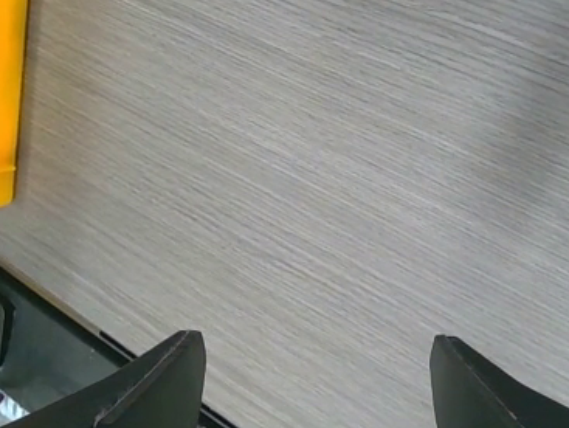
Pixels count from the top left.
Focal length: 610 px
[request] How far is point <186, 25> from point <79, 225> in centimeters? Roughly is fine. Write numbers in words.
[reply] Sixteen centimetres
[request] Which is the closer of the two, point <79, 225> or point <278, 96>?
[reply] Point <278, 96>
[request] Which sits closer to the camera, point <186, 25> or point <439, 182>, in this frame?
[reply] Point <439, 182>
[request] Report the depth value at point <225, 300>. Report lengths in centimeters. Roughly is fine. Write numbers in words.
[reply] Thirty-eight centimetres
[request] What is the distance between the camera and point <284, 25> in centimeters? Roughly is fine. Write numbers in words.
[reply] Thirty-two centimetres
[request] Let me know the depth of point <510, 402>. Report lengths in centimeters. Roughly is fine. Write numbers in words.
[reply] Nine centimetres
